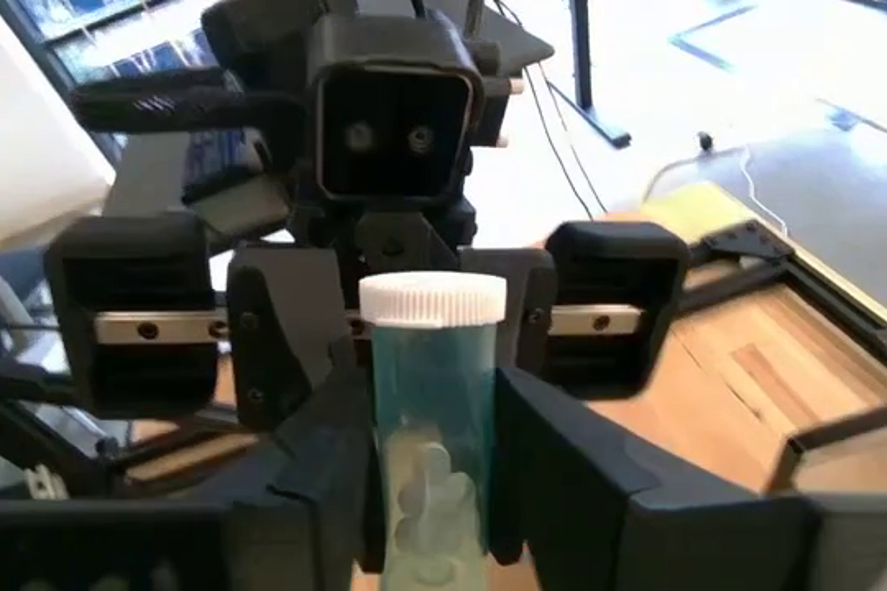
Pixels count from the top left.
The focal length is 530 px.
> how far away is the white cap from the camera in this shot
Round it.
approx. 9 centimeters
